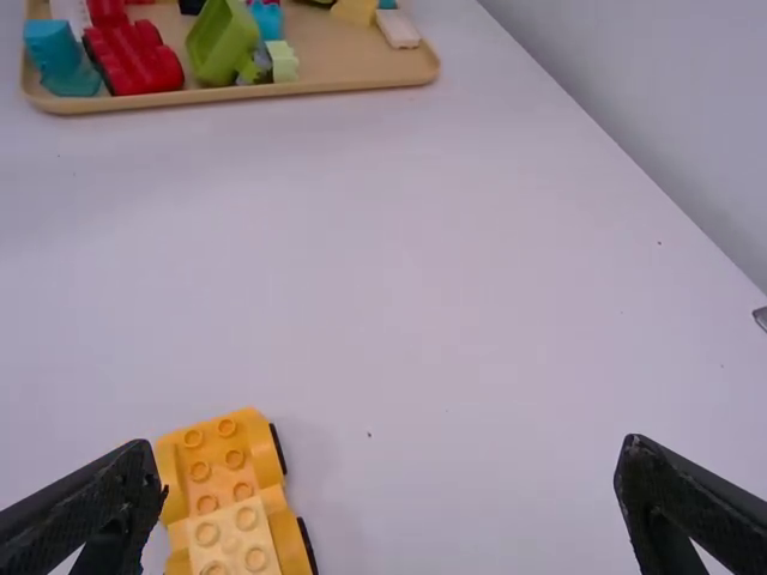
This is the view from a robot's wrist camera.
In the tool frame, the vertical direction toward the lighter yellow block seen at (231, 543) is down.
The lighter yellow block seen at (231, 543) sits 127 mm from the gripper's fingertips.
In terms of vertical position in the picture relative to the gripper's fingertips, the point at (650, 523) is further down.
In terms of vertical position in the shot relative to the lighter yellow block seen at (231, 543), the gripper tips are further up.
